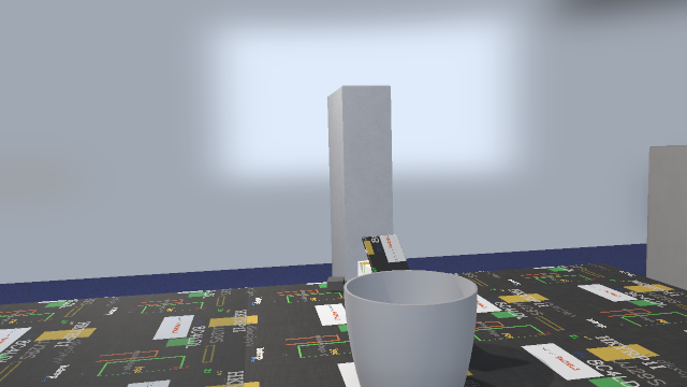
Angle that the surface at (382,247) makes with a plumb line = 45°
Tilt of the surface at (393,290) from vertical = 4°
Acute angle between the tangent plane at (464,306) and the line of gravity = 1°
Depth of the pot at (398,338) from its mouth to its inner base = 0.087m
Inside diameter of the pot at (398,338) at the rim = 0.118m
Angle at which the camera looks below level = 5°
